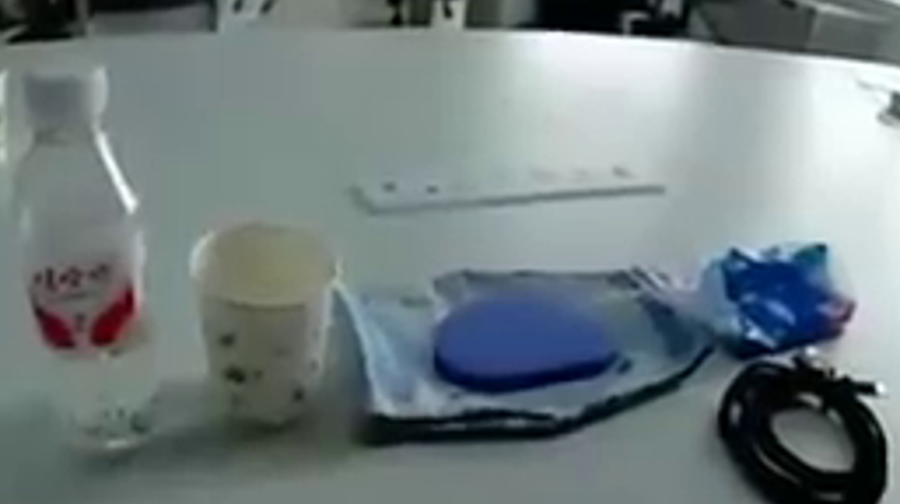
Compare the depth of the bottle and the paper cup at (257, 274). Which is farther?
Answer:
The paper cup.
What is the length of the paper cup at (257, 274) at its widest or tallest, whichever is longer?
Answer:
96 millimeters.
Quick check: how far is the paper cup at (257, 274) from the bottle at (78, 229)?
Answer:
108 millimeters.
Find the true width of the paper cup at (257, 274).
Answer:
54 millimeters.
